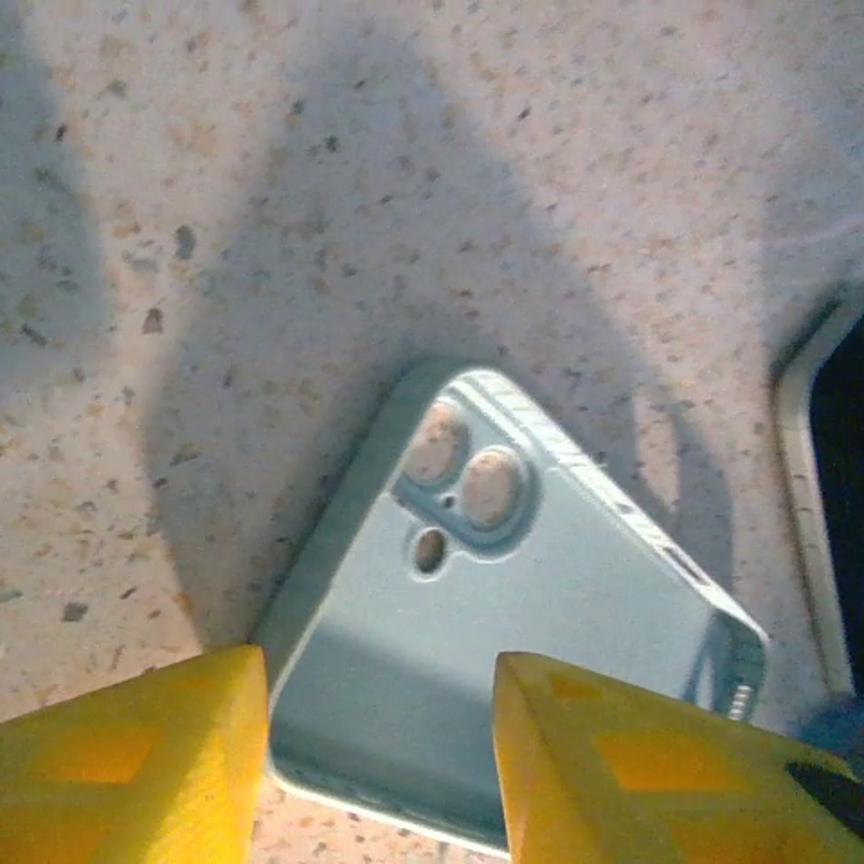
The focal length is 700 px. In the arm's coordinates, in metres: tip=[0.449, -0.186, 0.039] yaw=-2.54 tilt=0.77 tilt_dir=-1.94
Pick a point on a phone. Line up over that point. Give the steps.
Phone: at (843, 400)
Where the gripper would land: (309, 650)
Gap right in the image ≈ 0.177 m
Gap up in the image ≈ 0.036 m
Image right, in the arm's axes = (cos(yaw), sin(yaw)) = (cos(-2.54), sin(-2.54)) = (-0.824, -0.566)
Image up, in the arm's axes = (-sin(yaw), cos(yaw)) = (0.566, -0.824)
Move = gap right · image right + gap up · image up = 0.177 · (-0.824, -0.566) + 0.036 · (0.566, -0.824) = (-0.125, -0.130) m
Target = tip + move = (0.449, -0.186) + (-0.125, -0.130) = (0.324, -0.316) m
Distance to move = √((-0.125)² + (-0.130)²) = 0.180 m
Lined up before moving (within 0.02 m)? 0.180 ≥ 0.02, so no
